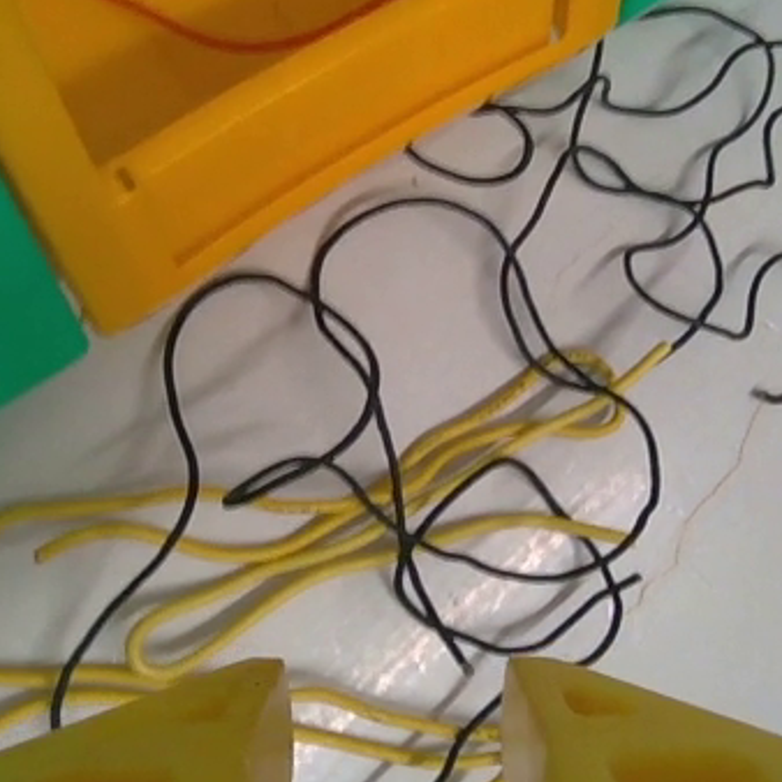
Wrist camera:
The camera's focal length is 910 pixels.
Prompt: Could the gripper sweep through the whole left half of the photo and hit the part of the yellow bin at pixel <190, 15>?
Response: yes

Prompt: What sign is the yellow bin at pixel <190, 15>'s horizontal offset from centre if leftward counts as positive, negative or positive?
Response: positive

